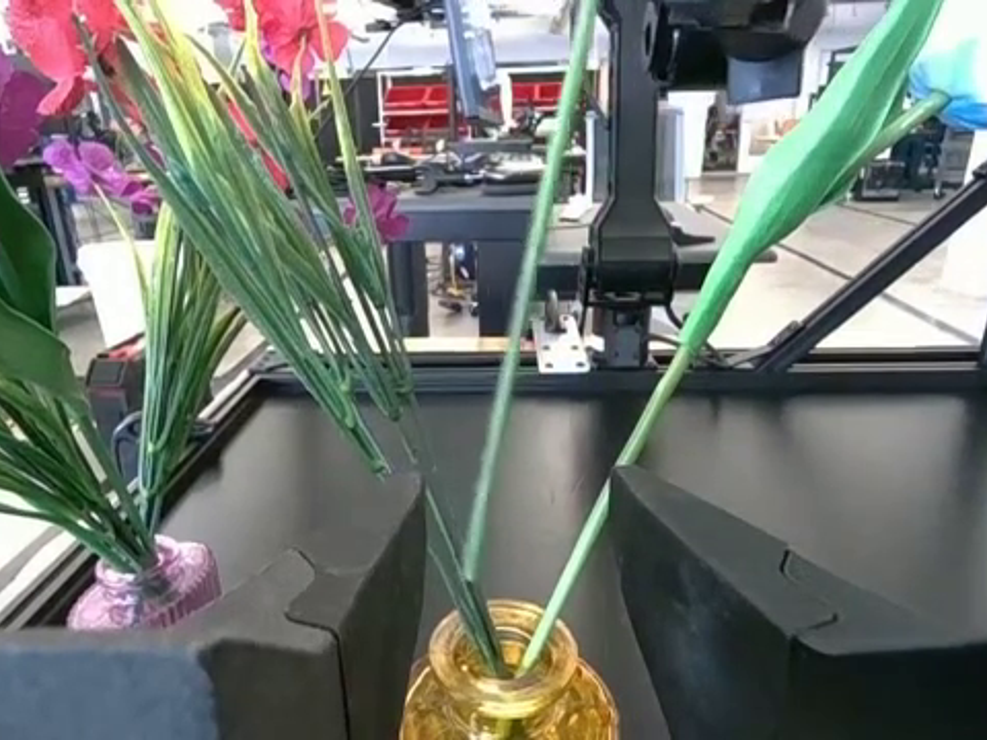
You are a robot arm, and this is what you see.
Q: how far in front of the tool tip is the yellow vase at pixel (510,697), along the approach
A: 5.0 cm
Q: Robot: what's my move to the purple vase at pixel (151,588) in my own frame, on all axes?
A: Left 14.0 cm, down 12.3 cm, forward 13.3 cm
Q: Tell me the up/down offset of the yellow vase at pixel (510,697) relative to the end effector's line of sight in the wrist image.
A: Down 9.5 cm
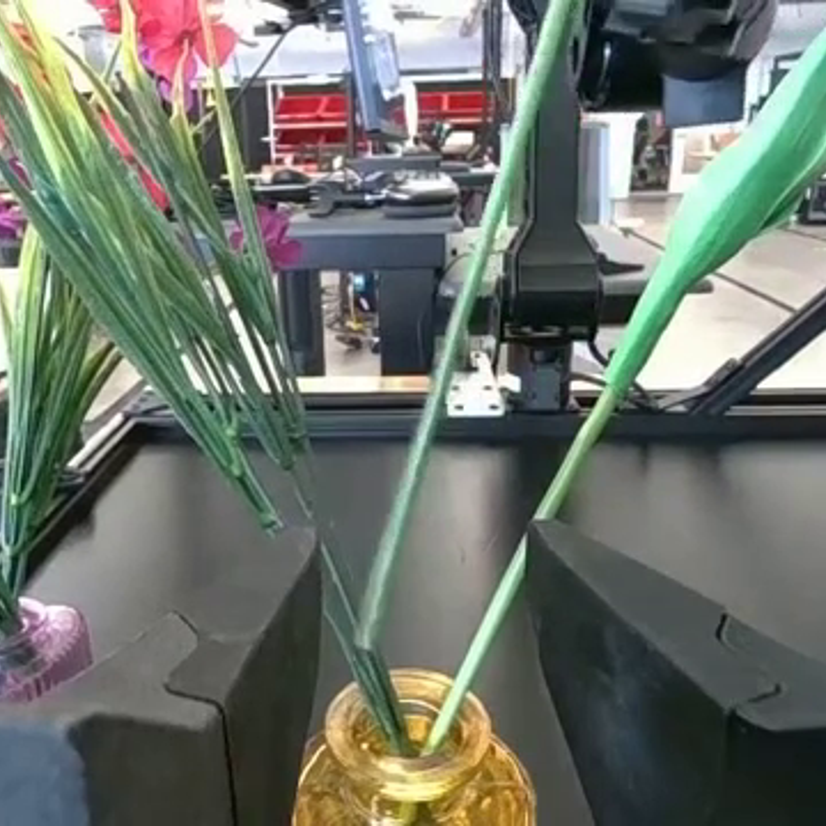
Q: how far in front of the tool tip is the yellow vase at pixel (409,769), along the approach
A: 5.3 cm
Q: Tell me the up/down offset of the yellow vase at pixel (409,769) relative to the end effector's line of sight in the wrist image.
A: Down 9.5 cm
